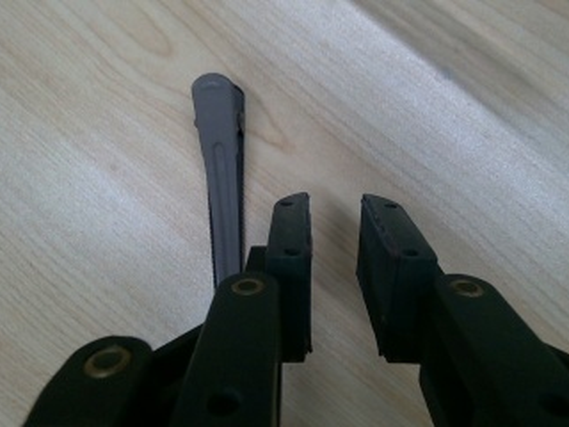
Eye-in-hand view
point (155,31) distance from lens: 12.6 centimeters.
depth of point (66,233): 12.7 centimeters.
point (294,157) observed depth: 12.0 centimeters.
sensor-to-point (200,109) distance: 11.2 centimeters.
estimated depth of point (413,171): 11.6 centimeters.
